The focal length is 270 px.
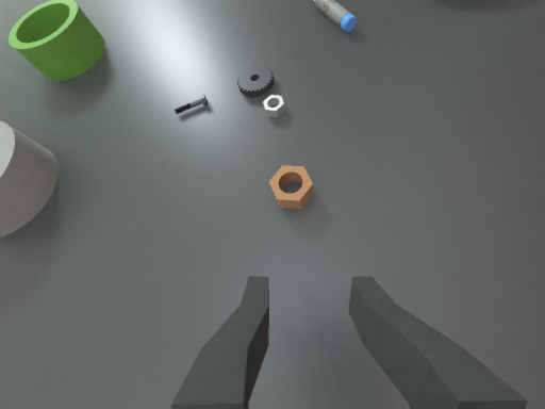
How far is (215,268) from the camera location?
8.98 inches

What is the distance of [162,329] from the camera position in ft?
0.71

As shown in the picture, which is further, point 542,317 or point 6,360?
point 6,360

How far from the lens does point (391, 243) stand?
0.21 metres

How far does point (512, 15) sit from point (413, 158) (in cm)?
19.9

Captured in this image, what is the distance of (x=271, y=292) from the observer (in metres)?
0.21

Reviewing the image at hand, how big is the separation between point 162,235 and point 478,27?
1.232 ft

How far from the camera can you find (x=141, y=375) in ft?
0.67

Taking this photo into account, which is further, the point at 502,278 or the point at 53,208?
the point at 53,208

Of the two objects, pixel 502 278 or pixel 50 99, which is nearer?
pixel 502 278

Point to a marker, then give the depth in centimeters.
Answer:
[337,14], 30.7 centimeters

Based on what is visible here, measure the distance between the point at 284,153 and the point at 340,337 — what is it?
6.33 inches

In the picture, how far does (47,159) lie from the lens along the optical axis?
0.30 metres

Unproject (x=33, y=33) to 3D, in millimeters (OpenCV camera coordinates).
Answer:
(-327, -234, 376)

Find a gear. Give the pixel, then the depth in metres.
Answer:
[256, 81], 0.294 metres

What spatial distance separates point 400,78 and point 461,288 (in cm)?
20.0

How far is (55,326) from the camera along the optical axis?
233 mm

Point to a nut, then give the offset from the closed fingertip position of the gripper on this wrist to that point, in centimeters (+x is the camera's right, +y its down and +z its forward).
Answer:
(290,177), offset (-0.2, -6.7, 11.0)

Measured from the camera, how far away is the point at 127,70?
14.09 inches

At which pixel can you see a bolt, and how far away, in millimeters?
(192,104), 301 millimeters

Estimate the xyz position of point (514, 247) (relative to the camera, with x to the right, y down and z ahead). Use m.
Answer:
(0.171, 0.030, 0.194)
